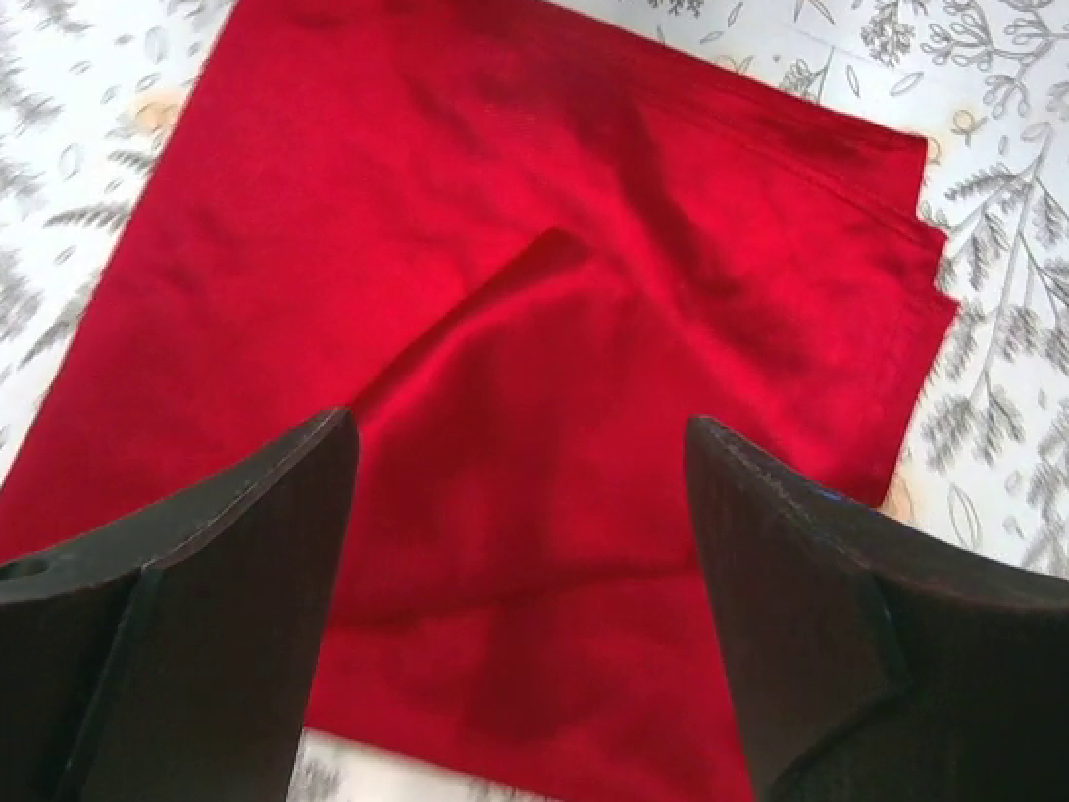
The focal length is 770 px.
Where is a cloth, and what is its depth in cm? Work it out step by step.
Location: (489, 242)
Edge pixels: (336, 731), (635, 38)
Apparent size = √((635 - 336)² + (731 - 38)²) = 755 px
Physical size ≈ 23.2 cm
Distance from the camera = focal length × physical size / apparent size = 770 × 23.2 / 755 = 23.7 cm
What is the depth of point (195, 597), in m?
0.080
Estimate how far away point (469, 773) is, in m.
0.222
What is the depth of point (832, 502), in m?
0.097
